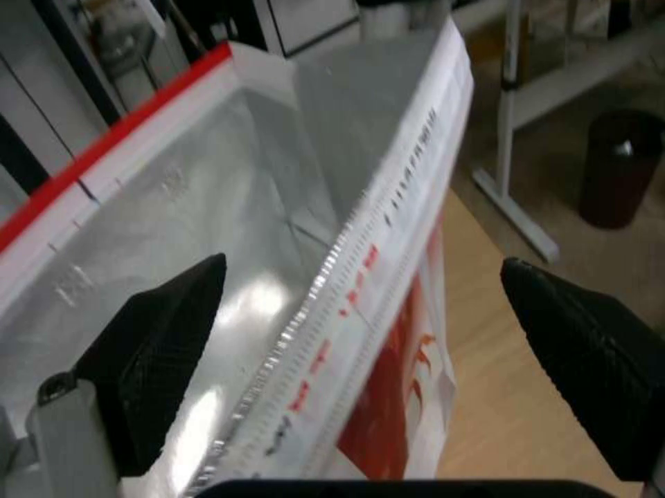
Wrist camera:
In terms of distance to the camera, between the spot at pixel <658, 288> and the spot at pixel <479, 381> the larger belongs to the spot at pixel <658, 288>.
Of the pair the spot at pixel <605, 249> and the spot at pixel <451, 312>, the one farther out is the spot at pixel <605, 249>.
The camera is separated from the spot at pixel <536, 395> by 32.9cm.
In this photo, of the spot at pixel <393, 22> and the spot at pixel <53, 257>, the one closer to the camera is the spot at pixel <53, 257>.
